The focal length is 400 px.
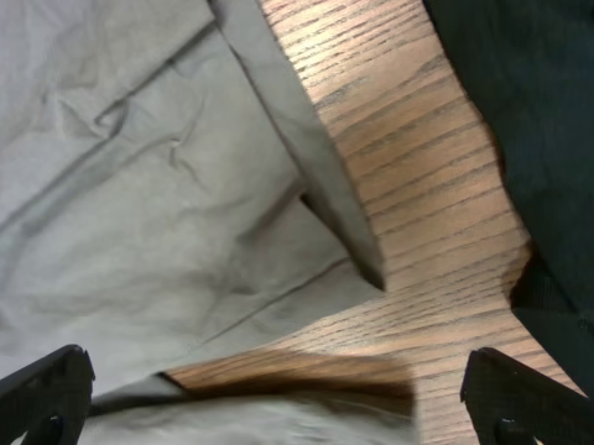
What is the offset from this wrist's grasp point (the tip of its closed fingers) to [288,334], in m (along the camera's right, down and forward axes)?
(0.000, 0.025, 0.118)

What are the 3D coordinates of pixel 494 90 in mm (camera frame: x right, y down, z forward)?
(79, -53, 164)

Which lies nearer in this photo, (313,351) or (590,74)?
(590,74)

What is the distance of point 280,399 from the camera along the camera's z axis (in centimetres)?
22.0

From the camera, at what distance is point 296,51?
0.172m

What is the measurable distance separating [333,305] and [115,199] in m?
0.124

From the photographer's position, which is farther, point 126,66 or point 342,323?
point 342,323

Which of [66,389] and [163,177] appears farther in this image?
[163,177]

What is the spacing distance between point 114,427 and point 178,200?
154mm

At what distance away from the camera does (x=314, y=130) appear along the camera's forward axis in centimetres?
18.1

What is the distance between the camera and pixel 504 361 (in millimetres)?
84

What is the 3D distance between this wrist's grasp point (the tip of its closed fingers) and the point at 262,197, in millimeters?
109

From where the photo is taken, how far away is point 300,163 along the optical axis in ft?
0.609

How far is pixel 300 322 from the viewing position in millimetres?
209

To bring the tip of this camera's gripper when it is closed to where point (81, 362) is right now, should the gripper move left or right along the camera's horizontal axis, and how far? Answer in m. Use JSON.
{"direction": "left", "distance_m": 0.045}

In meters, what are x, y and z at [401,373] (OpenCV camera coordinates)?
(0.054, 0.079, 0.212)

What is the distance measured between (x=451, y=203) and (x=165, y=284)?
14.9 cm

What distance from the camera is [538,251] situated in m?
0.179

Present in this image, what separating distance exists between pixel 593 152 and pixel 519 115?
0.105ft

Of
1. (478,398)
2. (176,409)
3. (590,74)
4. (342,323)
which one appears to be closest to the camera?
(478,398)

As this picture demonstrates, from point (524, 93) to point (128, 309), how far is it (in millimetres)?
218

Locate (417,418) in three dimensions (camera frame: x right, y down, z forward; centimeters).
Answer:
(6.5, 10.5, 21.8)

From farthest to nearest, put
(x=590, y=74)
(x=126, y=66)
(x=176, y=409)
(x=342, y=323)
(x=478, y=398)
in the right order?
(x=176, y=409) > (x=342, y=323) > (x=126, y=66) > (x=590, y=74) > (x=478, y=398)

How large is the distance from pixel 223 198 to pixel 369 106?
0.262 feet

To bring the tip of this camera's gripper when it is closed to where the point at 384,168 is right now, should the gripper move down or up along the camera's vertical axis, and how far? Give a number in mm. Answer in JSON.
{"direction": "up", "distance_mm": 59}

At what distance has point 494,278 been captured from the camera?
0.628 ft

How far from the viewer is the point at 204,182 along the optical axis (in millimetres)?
194
